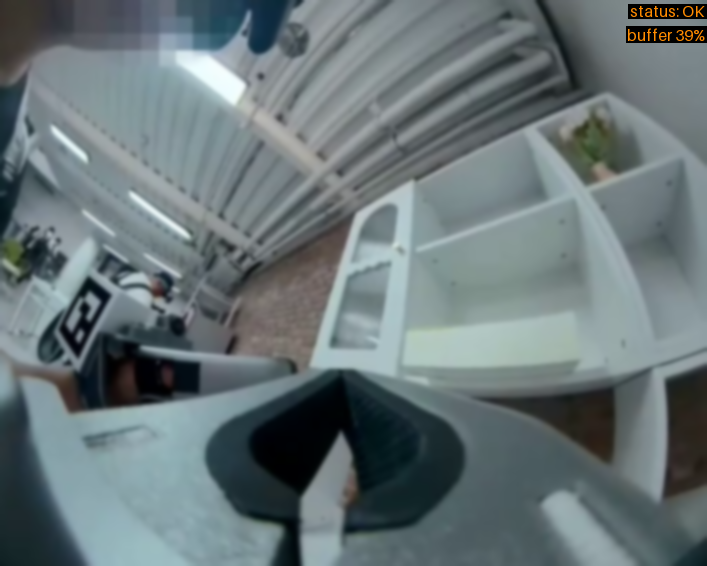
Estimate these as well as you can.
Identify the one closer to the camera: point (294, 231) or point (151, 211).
Point (294, 231)
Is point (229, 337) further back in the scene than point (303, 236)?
Yes
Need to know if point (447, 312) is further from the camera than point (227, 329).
No
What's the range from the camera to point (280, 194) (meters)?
2.40 meters
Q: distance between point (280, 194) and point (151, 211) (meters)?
2.94 meters
